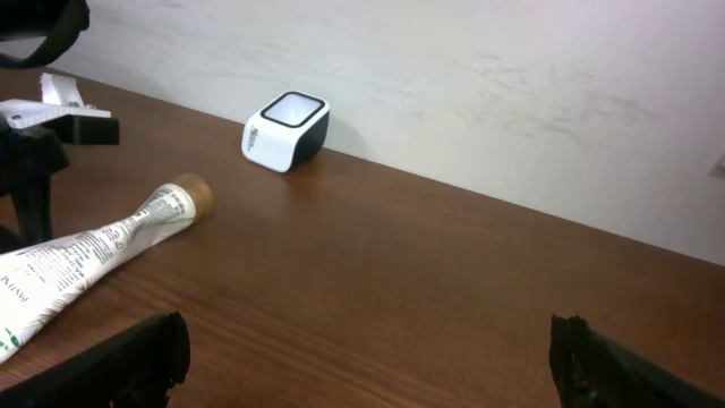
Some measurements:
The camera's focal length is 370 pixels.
The gap between the jaw tips and the cream tube is about twenty-nine centimetres.
